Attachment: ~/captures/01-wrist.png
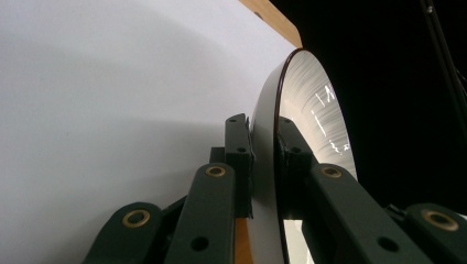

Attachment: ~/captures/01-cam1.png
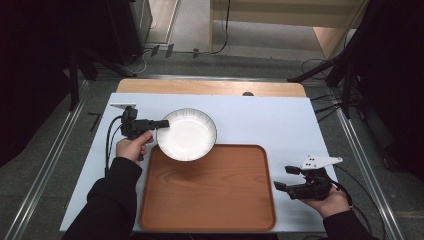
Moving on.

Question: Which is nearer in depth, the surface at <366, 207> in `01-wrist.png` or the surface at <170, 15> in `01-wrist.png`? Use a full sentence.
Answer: In the comparison between the surface at <366, 207> in `01-wrist.png` and the surface at <170, 15> in `01-wrist.png`, the closer to the camera is the surface at <366, 207> in `01-wrist.png`.

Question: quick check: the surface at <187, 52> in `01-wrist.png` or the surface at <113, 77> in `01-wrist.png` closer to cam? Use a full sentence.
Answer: Of the surface at <187, 52> in `01-wrist.png` and the surface at <113, 77> in `01-wrist.png`, the shallower in depth is the surface at <113, 77> in `01-wrist.png`.

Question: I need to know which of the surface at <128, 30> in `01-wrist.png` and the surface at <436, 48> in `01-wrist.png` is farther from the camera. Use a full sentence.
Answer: Of the surface at <128, 30> in `01-wrist.png` and the surface at <436, 48> in `01-wrist.png`, the one with the larger depth is the surface at <436, 48> in `01-wrist.png`.

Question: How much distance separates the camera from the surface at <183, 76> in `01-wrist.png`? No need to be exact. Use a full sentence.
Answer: As far as I can tell, the surface at <183, 76> in `01-wrist.png` is 0.20 metres from the camera.

